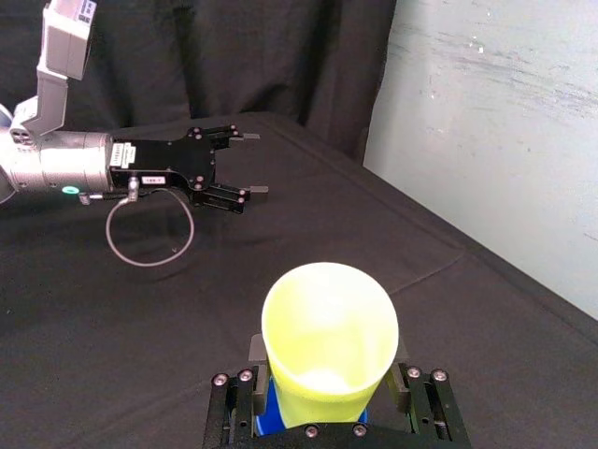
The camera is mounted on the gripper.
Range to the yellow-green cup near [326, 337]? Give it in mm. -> 184
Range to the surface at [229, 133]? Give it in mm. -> 408
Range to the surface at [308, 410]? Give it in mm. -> 151
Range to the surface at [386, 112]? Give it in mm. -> 953
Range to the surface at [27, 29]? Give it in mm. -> 625
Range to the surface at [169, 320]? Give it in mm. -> 359
